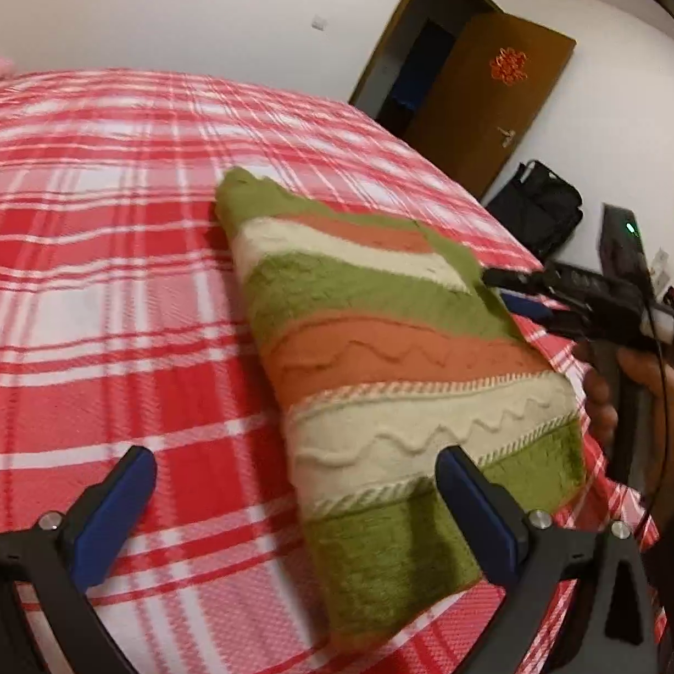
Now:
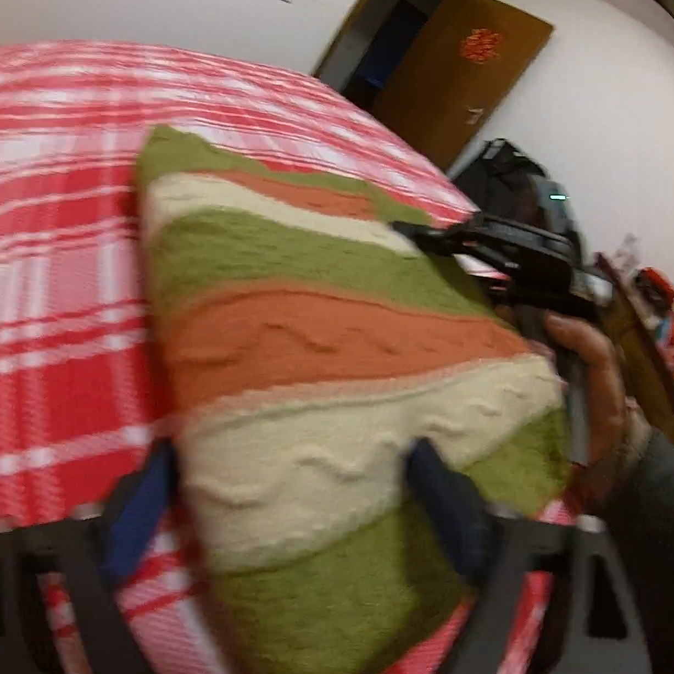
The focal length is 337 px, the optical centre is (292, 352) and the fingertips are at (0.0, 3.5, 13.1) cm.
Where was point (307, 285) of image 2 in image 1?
[378, 314]
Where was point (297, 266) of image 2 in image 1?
[369, 299]
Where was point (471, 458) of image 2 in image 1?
[504, 451]
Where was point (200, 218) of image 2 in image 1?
[293, 259]
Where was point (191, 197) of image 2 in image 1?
[280, 239]
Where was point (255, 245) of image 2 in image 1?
[336, 282]
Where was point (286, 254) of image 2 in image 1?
[360, 288]
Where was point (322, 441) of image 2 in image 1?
[393, 423]
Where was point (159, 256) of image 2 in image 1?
[257, 286]
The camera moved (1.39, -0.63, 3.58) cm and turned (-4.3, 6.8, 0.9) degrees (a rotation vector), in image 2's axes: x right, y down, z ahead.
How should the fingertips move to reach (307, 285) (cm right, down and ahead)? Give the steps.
Match in image 1: (378, 314)
Lens distortion: too large to triangulate
Depth by eye ≈ 12.0 cm
Right of the camera = (x - centre x) * depth / focal length = (307 - 292) * 12.0 / 337 = 0.5 cm
Down from the camera = (y - centre y) * depth / focal length = (285 - 352) * 12.0 / 337 = -2.4 cm
From the fingertips = (right, down, depth) - fingertips = (0.5, -2.4, 12.0) - (0.0, 3.5, 13.1) = (0.5, -5.9, -1.1) cm
If I closed now, would that point be between the fingertips? no
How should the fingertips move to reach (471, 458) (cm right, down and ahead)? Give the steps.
Match in image 1: (504, 451)
Lens distortion: too large to triangulate
Depth by eye ≈ 11.4 cm
Right of the camera ≈ 7.0 cm
Down from the camera ≈ 4.1 cm
From the fingertips = (right, down, depth) - fingertips = (7.0, 4.1, 11.4) - (0.0, 3.5, 13.1) = (7.0, 0.6, -1.7) cm
If I closed now, would that point be between the fingertips? no
